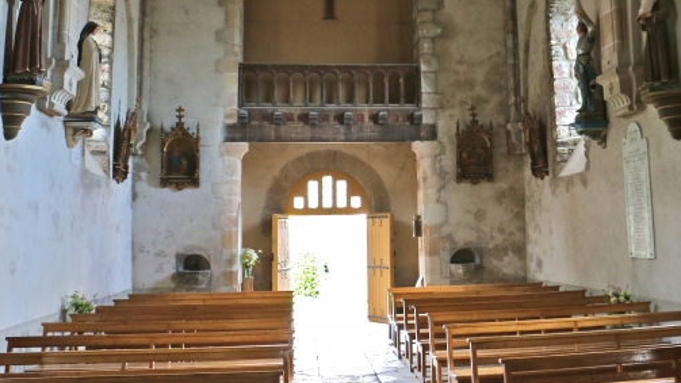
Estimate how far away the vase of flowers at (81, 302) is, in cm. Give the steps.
Opposite edges: (67, 304), (95, 304)
Actual span ≈ 27.3 cm
Span in pixels = 95 − 67 = 28 px
Focal length ≈ 840 px
Depth = focal length × actual span / span in pixels = 840 × 27.3 / 28 = 819.0 cm
